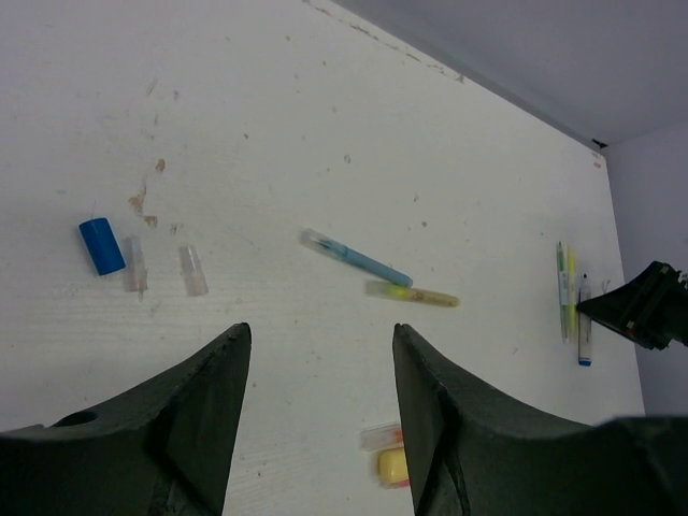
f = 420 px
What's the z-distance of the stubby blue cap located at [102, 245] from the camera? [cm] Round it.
around 23 centimeters
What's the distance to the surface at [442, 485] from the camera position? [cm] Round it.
around 8 centimeters
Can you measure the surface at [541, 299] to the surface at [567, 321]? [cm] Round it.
around 7 centimeters
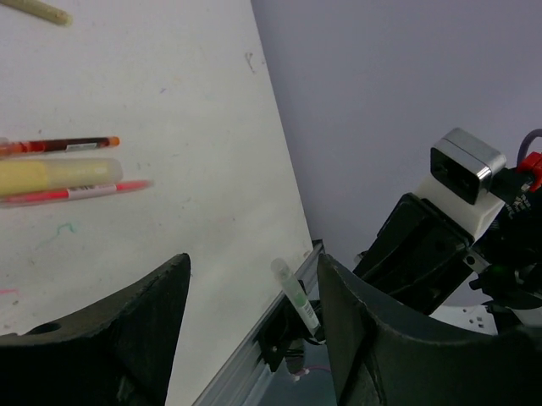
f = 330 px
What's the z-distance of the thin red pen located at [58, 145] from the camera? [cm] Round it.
around 27 centimeters
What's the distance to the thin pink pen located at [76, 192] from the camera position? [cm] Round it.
around 28 centimeters
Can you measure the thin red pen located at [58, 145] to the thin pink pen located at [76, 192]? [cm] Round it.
around 4 centimeters
